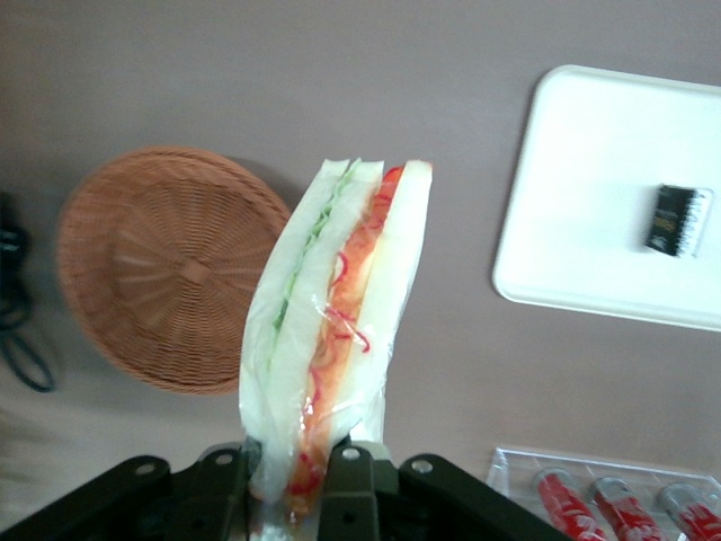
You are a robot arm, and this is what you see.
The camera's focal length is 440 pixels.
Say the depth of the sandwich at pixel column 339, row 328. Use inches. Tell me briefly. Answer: 4.9 inches or so.
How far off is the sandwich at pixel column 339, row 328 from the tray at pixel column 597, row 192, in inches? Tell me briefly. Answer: About 18.7 inches.
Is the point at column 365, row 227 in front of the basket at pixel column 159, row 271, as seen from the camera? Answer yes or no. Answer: Yes
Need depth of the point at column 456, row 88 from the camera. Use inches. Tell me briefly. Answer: Maybe 18.6 inches.
